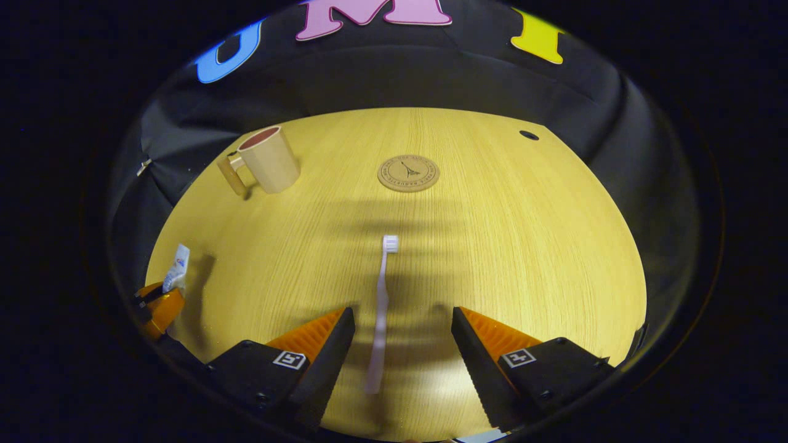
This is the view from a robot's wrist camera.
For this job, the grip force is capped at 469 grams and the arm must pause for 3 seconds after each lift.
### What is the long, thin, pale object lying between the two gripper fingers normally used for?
It is normally used for cleaning teeth.

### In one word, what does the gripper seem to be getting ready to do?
Grasping

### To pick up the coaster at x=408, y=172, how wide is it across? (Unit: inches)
~3.6 in

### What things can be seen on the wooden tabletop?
There is a mug, a round coaster and a toothbrush on the table.

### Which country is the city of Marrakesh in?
Morocco

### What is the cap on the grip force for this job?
The grip force is capped at 469 grams.

